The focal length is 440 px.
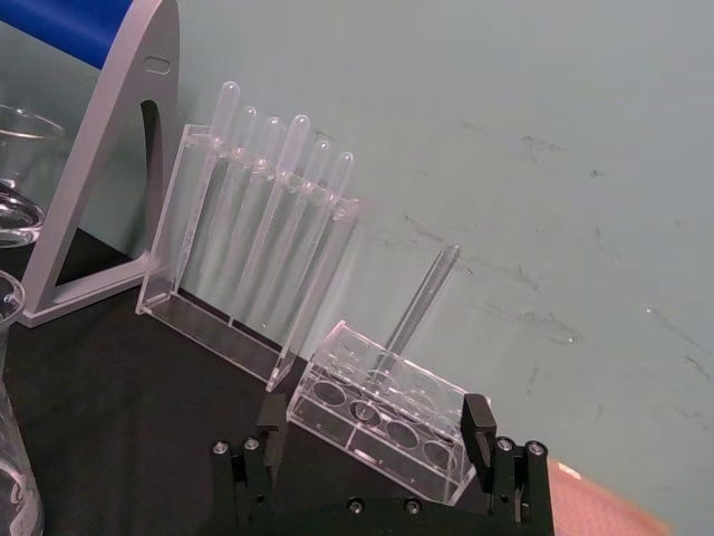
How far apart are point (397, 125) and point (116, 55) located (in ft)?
0.722

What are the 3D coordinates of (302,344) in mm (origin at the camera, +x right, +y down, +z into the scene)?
(-53, 79, 456)

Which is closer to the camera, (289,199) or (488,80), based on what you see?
(488,80)

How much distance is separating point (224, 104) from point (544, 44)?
9.87 inches

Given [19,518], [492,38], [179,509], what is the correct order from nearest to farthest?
[19,518] → [179,509] → [492,38]

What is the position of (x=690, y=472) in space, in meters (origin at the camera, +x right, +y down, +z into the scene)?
(0.287, 0.175, 0.373)

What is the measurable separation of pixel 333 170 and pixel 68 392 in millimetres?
259

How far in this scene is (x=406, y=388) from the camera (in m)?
0.417

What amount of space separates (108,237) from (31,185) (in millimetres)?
103

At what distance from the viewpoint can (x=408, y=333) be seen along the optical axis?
1.371 feet

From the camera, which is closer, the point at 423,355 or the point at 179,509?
the point at 179,509

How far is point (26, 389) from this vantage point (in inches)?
11.79

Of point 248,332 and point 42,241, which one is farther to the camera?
point 248,332

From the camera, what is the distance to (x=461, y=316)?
1.307 feet

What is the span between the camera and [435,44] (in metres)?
0.346

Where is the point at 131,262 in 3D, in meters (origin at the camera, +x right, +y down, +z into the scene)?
(-0.234, -0.006, 0.457)

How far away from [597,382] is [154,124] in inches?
17.42

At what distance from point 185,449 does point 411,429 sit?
0.627ft

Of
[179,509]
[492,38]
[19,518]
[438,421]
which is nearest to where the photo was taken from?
[19,518]

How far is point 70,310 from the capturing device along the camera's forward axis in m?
0.377

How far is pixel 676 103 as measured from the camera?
1.011 ft

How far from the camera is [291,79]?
15.42 inches

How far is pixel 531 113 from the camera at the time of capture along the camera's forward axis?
338 millimetres
